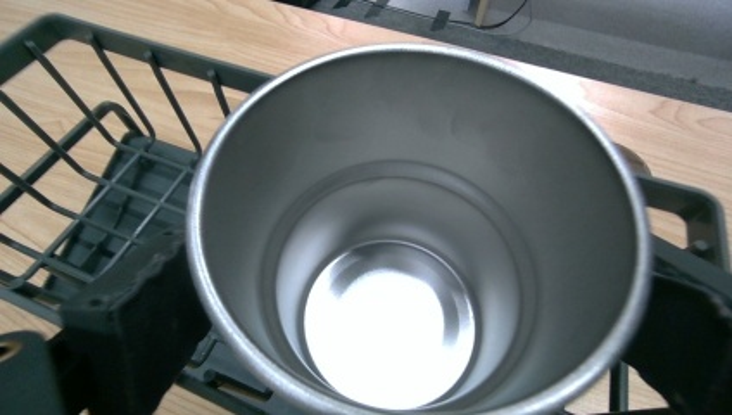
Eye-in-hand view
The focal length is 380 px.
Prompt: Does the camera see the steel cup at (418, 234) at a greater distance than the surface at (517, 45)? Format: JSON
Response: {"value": false}

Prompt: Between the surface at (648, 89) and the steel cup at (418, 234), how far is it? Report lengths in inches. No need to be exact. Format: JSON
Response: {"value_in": 61}

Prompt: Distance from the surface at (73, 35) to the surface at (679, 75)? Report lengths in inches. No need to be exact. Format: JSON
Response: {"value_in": 67}

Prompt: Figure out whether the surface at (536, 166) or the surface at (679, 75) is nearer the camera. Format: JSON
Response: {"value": "surface at (536, 166)"}

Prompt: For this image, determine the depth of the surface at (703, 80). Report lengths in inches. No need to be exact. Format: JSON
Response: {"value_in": 50}

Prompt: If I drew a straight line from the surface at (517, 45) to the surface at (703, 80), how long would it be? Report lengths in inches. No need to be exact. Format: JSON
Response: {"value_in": 25}

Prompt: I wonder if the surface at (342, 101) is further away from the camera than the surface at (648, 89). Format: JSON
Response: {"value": false}

